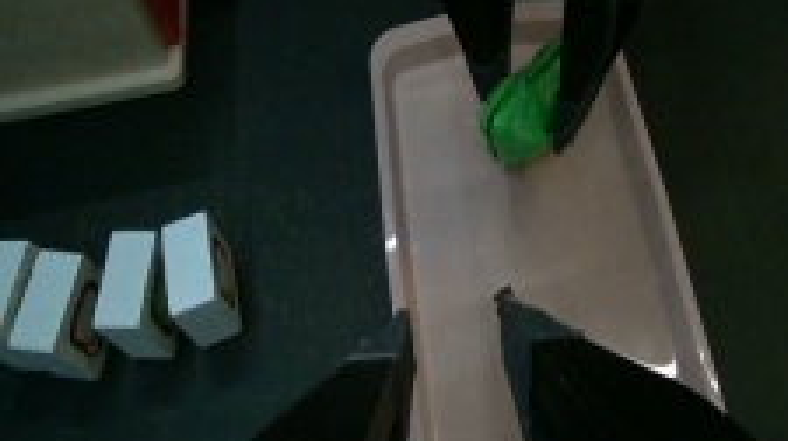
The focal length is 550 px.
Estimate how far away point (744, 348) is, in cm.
30.1
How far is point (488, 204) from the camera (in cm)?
32.7
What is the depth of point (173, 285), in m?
0.279
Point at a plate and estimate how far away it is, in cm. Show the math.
Pixel: (614, 267)
Endpoints: (388, 285), (680, 250)
Size in the image = sqrt((680 - 388)**2 + (285 - 250)**2) = 294 px
True size ~ 16.1 cm
Depth = focal length * true size / size in the image = 550 * 16.1 / 294 = 30.1 cm
